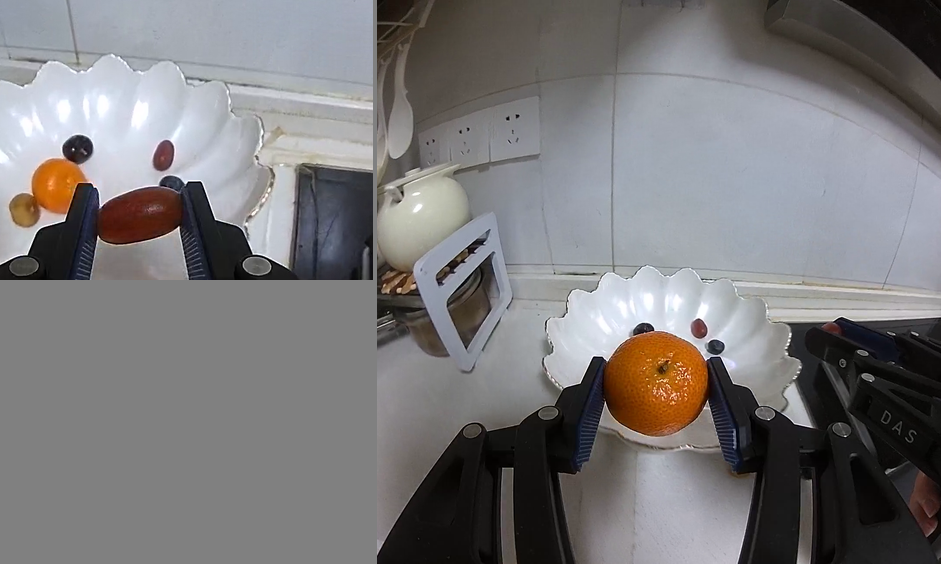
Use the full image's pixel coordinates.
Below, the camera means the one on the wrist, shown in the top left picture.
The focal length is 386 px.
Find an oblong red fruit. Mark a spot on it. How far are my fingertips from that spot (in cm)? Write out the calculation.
Where the fingertips would meet: pixel (141, 196), depth ≈ 12.9 cm
Oblong red fruit: pixel (139, 215), depth ≈ 11.4 cm
Forward = object depth − fingertip depth = 11.4 − 12.9 = -1.5 cm
Right of the fingertips ≈ -0.1 cm
Down from the fingertips ≈ 0.2 cm
Straight-line distance = √(forward² + right² + down²) = √((-1.5)² + (-0.1)² + 0.2²) = 1.5 cm
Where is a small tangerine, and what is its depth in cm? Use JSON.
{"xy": [57, 183], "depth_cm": 29.1}
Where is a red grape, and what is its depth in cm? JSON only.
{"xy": [163, 152], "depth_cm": 34.5}
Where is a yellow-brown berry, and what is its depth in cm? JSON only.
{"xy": [24, 210], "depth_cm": 28.7}
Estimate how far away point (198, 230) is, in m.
0.09
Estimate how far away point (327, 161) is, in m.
0.34
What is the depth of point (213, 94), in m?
0.35
